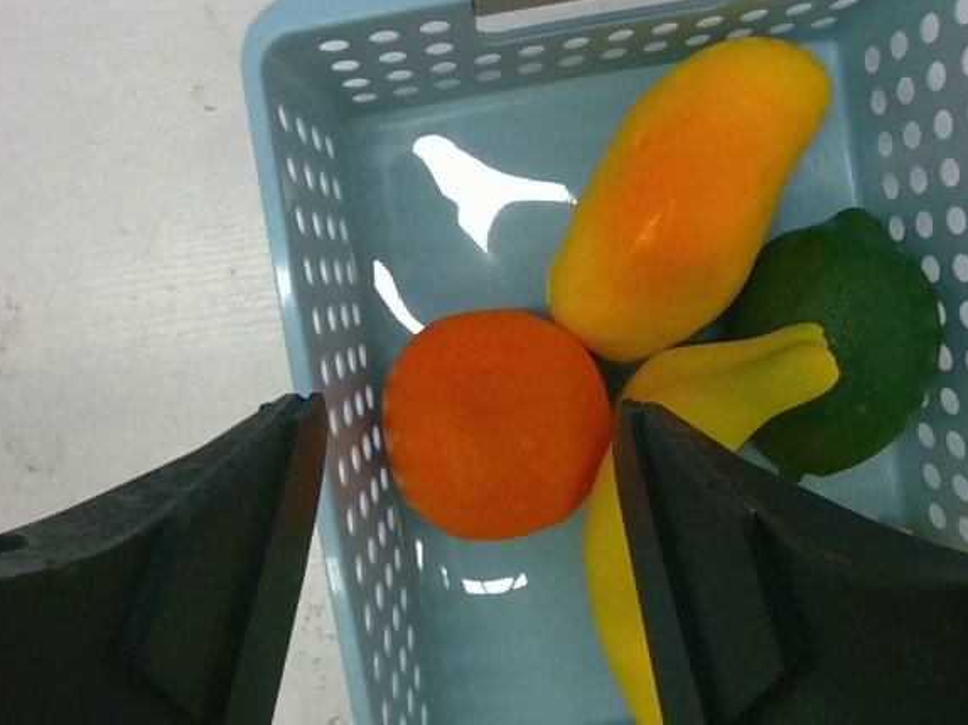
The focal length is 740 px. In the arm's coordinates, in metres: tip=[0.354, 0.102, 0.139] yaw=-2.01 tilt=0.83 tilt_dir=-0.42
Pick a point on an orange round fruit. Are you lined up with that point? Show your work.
Orange round fruit: at (494, 424)
Spot straight below the gripper: (477, 371)
Offset right in the image ≈ 0.005 m
Offset up in the image ≈ -0.015 m
Image right, in the arm's axes = (cos(yaw), sin(yaw)) = (cos(-2.01), sin(-2.01)) = (-0.425, -0.905)
Image up, in the arm's axes = (-sin(yaw), cos(yaw)) = (0.905, -0.425)
Move = offset right × image right + offset up × image up = 0.005 × (-0.425, -0.905) + (-0.015) × (0.905, -0.425) = (-0.016, 0.002) m
New position = tip + move = (0.354, 0.102) + (-0.016, 0.002) = (0.338, 0.104) m
Distance to move = √((-0.016)² + 0.002²) = 0.016 m
Lined up (within 0.02 m)? 0.016 < 0.02, so yes
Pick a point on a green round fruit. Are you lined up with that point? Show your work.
Green round fruit: at (844, 339)
Spot straight below the gripper: (477, 371)
Offset right in the image ≈ 0.113 m
Offset up in the image ≈ 0.008 m
Image right, in the arm's axes = (cos(yaw), sin(yaw)) = (cos(-2.01), sin(-2.01)) = (-0.425, -0.905)
Image up, in the arm's axes = (-sin(yaw), cos(yaw)) = (0.905, -0.425)
Move = offset right × image right + offset up × image up = 0.113 × (-0.425, -0.905) + 0.008 × (0.905, -0.425) = (-0.041, -0.106) m
New position = tip + move = (0.354, 0.102) + (-0.041, -0.106) = (0.313, -0.004) m
Distance to move = √((-0.041)² + (-0.106)²) = 0.114 m
Lined up (within 0.02 m)? 0.114 ≥ 0.02, so no
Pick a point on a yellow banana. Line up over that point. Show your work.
Yellow banana: at (717, 397)
Spot straight below the gripper: (477, 371)
Offset right in the image ≈ 0.068 m
Offset up in the image ≈ -0.007 m
Image right, in the arm's axes = (cos(yaw), sin(yaw)) = (cos(-2.01), sin(-2.01)) = (-0.425, -0.905)
Image up, in the arm's axes = (-sin(yaw), cos(yaw)) = (0.905, -0.425)
Move = offset right × image right + offset up × image up = 0.068 × (-0.425, -0.905) + (-0.007) × (0.905, -0.425) = (-0.035, -0.059) m
New position = tip + move = (0.354, 0.102) + (-0.035, -0.059) = (0.319, 0.043) m
Distance to move = √((-0.035)² + (-0.059)²) = 0.069 m
Lined up already (within 0.02 m)? 0.069 ≥ 0.02, so no
